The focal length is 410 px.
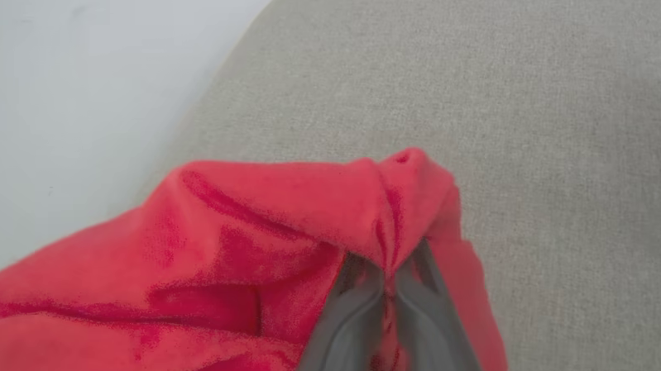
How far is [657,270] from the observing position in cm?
18.8

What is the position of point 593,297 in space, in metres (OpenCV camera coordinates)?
(0.136, 0.058, 0.189)

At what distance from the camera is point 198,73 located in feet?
1.984

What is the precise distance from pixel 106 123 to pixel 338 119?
1.018ft

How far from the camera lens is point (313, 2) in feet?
1.565

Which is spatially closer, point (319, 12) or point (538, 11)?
point (538, 11)

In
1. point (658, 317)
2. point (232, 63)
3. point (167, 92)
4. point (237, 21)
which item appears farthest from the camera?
point (237, 21)

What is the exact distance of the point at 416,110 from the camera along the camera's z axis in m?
0.307

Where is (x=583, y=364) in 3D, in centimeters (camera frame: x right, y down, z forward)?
(12.0, 8.6, 17.2)

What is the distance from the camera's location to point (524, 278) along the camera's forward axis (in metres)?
0.205

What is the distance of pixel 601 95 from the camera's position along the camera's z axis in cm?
27.0

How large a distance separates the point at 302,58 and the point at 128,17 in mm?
239

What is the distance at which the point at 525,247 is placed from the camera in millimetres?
215

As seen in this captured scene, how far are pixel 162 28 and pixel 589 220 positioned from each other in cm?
53.4

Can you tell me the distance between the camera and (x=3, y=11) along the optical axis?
1.328 feet

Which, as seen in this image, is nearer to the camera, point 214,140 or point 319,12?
point 214,140

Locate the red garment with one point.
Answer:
(207, 273)

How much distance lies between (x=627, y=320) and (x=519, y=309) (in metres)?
0.054

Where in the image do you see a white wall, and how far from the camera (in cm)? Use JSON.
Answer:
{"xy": [0, 83], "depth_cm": 40.9}
